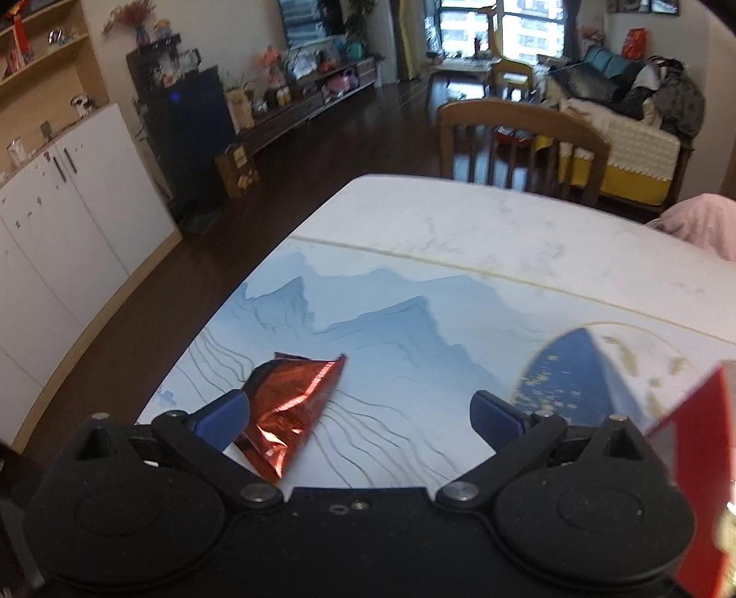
the surface at (x=166, y=155) minus the surface at (x=549, y=310) depth	4.4 feet
the surface at (x=607, y=110) / the surface at (x=90, y=338) distance	9.6 feet
the surface at (x=90, y=338) depth from viewpoint	4.7 feet
the surface at (x=251, y=109) camera range	6.8 feet
farther from viewpoint the surface at (x=607, y=110) vs the surface at (x=277, y=132)	the surface at (x=277, y=132)
estimated depth of the surface at (x=384, y=315)	1.1 feet
Euclidean distance the surface at (x=277, y=132) to the surface at (x=549, y=310)	8.6 feet
